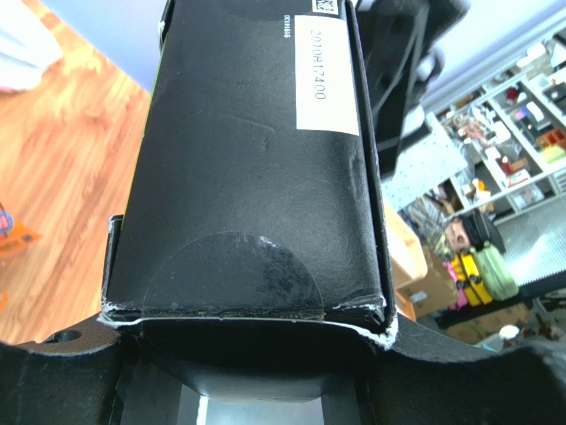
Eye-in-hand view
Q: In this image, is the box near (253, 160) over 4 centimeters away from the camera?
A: Yep
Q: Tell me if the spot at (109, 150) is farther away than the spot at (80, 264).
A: Yep
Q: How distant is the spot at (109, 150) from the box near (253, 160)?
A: My estimate is 53.2 centimeters.
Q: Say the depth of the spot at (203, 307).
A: Close to 7.1 centimeters.
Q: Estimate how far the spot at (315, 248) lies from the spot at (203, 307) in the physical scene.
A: Roughly 2.5 centimeters in a straight line.
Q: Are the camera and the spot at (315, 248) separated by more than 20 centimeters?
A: Nope
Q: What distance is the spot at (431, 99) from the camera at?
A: It's about 77.9 centimeters away.
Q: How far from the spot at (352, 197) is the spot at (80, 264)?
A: About 43.1 centimeters, straight-line.
